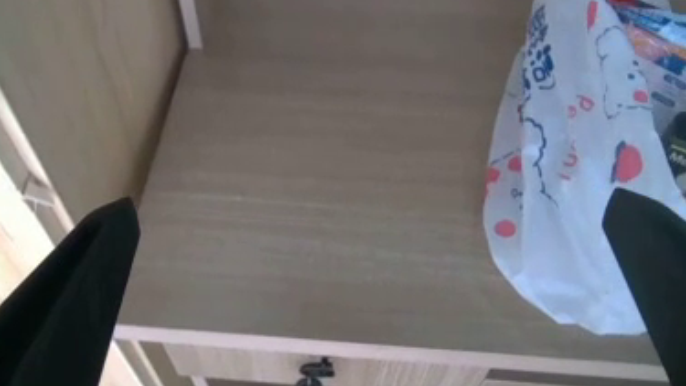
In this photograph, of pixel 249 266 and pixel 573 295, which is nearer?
pixel 573 295

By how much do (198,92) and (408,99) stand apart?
0.214 meters

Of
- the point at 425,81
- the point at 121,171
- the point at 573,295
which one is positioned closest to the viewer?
the point at 573,295

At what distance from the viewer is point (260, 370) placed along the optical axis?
1.812 ft

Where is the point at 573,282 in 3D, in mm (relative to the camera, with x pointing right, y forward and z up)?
(171, 460, -68)

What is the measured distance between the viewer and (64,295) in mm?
93

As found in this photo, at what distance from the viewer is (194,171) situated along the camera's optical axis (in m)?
0.560

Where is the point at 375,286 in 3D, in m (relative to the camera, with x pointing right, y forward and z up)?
(0.026, 0.496, -0.077)

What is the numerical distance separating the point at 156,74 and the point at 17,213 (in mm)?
227

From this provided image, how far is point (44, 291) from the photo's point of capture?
94mm

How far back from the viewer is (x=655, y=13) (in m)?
0.495

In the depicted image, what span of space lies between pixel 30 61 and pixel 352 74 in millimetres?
344

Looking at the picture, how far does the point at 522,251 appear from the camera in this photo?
0.478 metres

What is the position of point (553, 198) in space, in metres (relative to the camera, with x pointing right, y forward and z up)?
(0.162, 0.484, -0.005)

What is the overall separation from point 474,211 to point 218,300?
23.8cm

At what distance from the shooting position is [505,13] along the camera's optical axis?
0.736 m

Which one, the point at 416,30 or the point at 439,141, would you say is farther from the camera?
the point at 416,30

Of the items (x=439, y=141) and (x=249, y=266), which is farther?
(x=439, y=141)

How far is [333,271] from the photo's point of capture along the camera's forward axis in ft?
1.645

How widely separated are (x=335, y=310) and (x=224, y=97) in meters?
0.263

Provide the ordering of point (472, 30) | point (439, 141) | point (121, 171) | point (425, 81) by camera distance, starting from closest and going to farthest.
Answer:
point (121, 171) < point (439, 141) < point (425, 81) < point (472, 30)

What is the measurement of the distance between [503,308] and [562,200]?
0.313ft

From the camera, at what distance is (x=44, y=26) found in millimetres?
397
